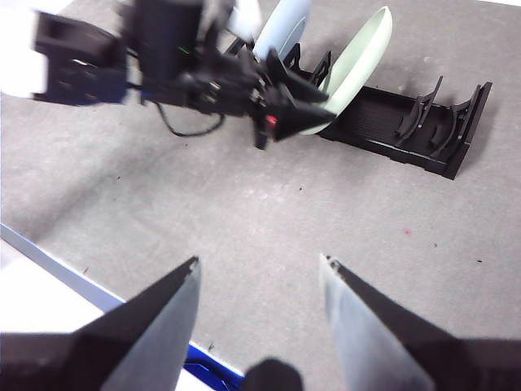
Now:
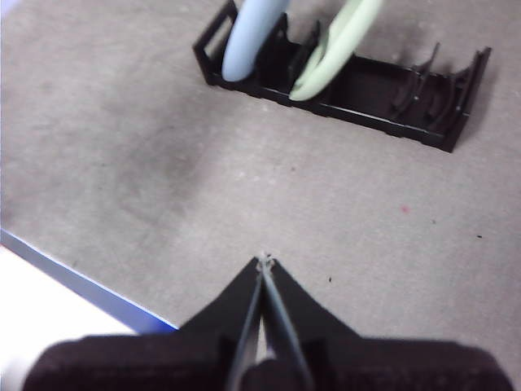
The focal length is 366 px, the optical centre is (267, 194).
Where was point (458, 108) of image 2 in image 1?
[460, 138]
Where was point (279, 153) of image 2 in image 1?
[288, 173]
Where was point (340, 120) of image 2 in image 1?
[347, 145]
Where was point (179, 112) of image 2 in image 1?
[194, 130]
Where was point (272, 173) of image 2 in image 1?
[280, 191]
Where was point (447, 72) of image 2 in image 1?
[450, 104]
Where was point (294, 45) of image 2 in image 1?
[306, 73]
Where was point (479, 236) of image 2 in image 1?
[479, 261]
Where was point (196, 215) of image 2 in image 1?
[205, 228]
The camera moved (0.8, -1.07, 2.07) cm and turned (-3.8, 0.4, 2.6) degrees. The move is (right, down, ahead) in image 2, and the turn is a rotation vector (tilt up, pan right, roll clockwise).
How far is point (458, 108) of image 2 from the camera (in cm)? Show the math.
In image 1: (460, 138)
Lens distortion: small
Corrected for the turn = (460, 138) rotated by (3.8, -0.4, -2.6) degrees = (456, 104)
Parallax in y = 104 − 108 = -4 px, too small to triangulate
Depth ≈ 44.2 cm
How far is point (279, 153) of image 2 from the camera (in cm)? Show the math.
In image 1: (288, 173)
Lens distortion: small
Corrected for the turn = (288, 173) rotated by (3.8, -0.4, -2.6) degrees = (284, 148)
Parallax in x = 284 − 279 = 5 px, too small to triangulate
Depth ≈ 53.8 cm
